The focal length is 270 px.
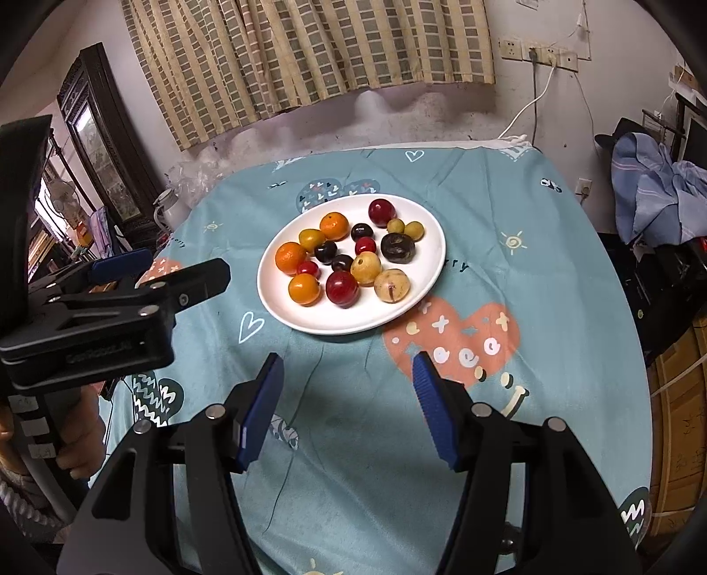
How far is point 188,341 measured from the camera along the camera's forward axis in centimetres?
36.6

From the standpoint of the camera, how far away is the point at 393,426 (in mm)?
232

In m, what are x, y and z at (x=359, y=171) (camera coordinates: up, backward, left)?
(0.241, -0.525, -0.020)

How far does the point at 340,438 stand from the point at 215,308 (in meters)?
0.282

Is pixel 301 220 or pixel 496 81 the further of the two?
pixel 496 81

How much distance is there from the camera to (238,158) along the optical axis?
3.917 feet

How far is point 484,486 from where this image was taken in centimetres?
4.5

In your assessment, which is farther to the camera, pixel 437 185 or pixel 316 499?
pixel 437 185

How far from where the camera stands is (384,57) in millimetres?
660

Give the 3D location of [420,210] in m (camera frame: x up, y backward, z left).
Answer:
(0.113, -0.372, -0.101)

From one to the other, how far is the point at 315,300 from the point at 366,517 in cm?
26.1

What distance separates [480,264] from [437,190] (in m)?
0.178

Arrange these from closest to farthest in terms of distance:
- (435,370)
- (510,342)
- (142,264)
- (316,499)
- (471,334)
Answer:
(435,370) < (142,264) < (316,499) < (510,342) < (471,334)

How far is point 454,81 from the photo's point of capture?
643 mm

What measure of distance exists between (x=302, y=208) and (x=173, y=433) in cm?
48.8

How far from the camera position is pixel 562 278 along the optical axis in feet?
0.849

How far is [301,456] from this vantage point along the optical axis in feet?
0.761
